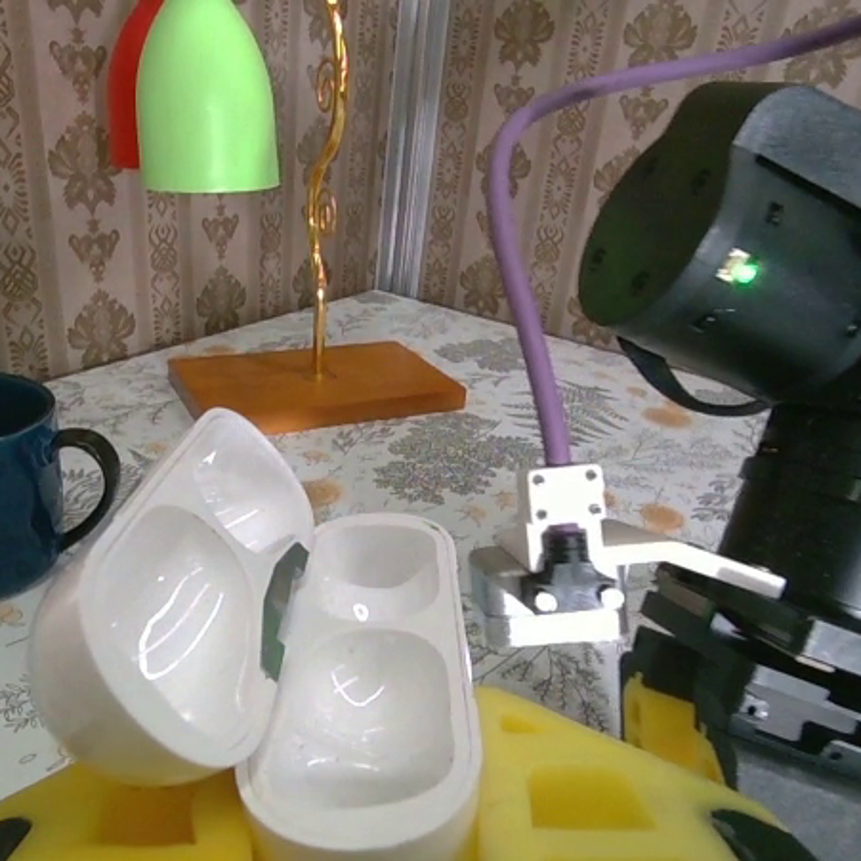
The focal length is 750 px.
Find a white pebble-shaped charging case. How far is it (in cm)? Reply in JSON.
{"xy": [357, 707], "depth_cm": 6.9}
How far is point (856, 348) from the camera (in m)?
0.187
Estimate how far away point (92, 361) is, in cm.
64.0
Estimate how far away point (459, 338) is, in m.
0.773
